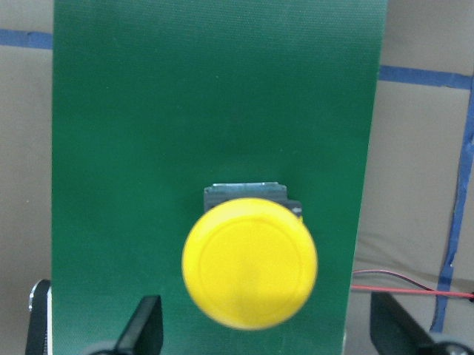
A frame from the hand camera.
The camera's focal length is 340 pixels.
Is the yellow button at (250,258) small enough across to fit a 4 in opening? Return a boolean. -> true
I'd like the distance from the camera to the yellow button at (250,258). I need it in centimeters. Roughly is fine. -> approx. 13 cm
